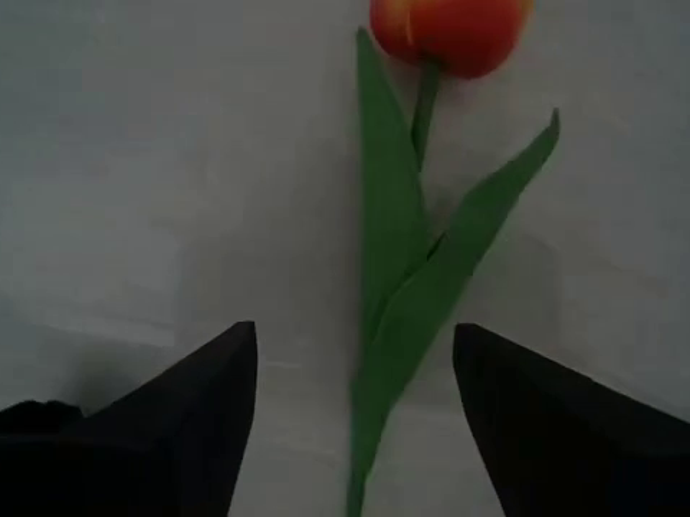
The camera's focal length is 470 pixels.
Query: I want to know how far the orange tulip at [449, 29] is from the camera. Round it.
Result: Estimated at 0.10 m.
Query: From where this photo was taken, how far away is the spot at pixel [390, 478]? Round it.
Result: Maybe 0.14 m.
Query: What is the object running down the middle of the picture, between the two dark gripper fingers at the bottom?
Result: A tulip
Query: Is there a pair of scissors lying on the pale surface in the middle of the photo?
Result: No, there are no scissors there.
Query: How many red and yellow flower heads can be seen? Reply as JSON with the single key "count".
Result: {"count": 1}
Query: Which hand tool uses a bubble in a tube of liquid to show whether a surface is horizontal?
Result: A spirit level
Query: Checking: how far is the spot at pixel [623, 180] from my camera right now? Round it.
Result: Maybe 0.13 m.
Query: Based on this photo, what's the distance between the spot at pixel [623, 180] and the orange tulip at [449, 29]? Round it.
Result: About 0.06 m.
